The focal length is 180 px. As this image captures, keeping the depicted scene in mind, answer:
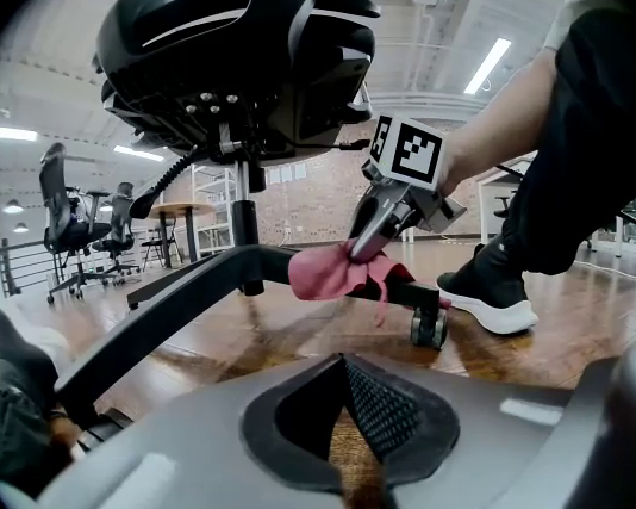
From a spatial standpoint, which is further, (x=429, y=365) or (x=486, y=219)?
(x=486, y=219)

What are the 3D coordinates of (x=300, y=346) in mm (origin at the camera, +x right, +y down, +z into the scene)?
(-31, 152, 278)

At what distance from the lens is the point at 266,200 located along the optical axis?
3.667 meters

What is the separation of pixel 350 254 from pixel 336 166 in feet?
11.484

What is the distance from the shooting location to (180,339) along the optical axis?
313 mm

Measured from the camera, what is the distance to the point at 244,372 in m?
0.218

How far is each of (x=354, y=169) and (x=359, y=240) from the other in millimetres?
3433

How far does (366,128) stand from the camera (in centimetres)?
311.9

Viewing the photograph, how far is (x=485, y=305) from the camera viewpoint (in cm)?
23.1

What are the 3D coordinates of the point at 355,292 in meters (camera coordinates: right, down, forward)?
(0.052, 0.054, 0.244)

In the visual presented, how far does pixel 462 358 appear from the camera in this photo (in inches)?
6.92

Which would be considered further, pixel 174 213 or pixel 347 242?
pixel 174 213

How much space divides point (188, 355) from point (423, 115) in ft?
14.630

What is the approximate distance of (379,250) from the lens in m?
0.248

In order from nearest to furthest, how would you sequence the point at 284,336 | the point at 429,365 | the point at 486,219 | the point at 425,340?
1. the point at 429,365
2. the point at 425,340
3. the point at 284,336
4. the point at 486,219

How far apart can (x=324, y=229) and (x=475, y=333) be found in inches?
128.95

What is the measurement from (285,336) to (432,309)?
0.255m

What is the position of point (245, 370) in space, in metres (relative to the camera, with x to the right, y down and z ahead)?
(-0.107, 0.164, 0.223)

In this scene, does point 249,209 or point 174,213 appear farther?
point 174,213

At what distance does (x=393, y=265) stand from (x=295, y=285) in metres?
0.139

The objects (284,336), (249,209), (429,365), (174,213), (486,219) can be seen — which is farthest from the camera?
(174,213)

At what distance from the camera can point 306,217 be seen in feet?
11.474

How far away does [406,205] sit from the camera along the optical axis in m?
0.193
